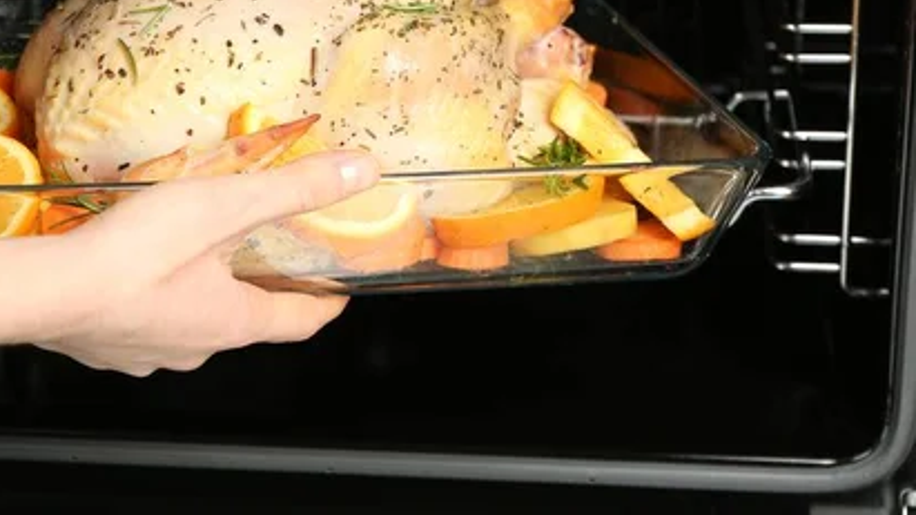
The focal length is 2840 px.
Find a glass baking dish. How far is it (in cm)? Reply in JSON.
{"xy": [391, 215], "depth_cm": 115.6}
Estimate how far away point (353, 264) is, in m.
1.171
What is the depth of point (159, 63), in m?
1.201
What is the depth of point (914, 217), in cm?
122.2
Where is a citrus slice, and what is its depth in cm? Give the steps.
Location: (520, 215)
Endpoints: (437, 237), (602, 195)
Apparent size = √((602 - 437)² + (237 - 195)²) = 170 px
True size ≈ 7.0 cm
Depth = focal length · true size / apparent size = 2840 · 7.0 / 170 = 116.9 cm
